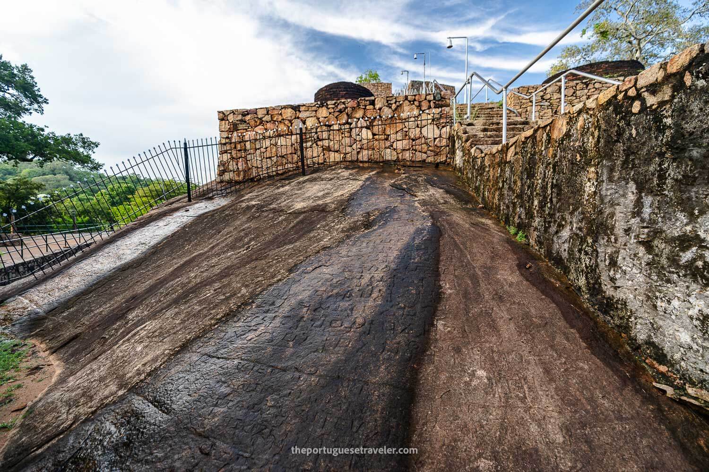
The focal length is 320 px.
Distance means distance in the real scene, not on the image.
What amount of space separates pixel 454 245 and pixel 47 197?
15.6 meters

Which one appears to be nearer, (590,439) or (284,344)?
(590,439)

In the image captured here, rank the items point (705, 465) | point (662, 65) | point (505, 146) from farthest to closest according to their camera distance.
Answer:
point (505, 146)
point (662, 65)
point (705, 465)

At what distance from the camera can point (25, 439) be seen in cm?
241

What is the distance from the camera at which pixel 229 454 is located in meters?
1.78

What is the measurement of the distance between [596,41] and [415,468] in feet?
91.5

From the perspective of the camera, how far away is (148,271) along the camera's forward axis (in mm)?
5453

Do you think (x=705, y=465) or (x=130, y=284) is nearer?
(x=705, y=465)

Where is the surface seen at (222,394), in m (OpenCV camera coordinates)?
(-0.88, 1.06, 2.15)

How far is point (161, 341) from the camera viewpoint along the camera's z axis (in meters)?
2.93

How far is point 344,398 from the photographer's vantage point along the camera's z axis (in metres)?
2.03

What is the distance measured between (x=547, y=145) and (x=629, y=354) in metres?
2.18

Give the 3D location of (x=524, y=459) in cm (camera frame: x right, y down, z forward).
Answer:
(89, 117, 167)

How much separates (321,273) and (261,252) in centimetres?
151

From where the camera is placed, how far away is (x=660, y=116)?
2105 mm

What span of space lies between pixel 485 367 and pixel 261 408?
4.95ft

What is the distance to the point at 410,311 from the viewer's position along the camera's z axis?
2719 mm

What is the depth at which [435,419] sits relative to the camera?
1.90m

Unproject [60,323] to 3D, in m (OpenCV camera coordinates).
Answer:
(-4.29, 1.27, 4.69)

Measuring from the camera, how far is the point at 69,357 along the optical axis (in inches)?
148

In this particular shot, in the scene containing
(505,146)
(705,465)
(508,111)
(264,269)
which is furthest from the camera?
(508,111)

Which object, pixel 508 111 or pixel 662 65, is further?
pixel 508 111

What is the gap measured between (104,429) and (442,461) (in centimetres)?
212
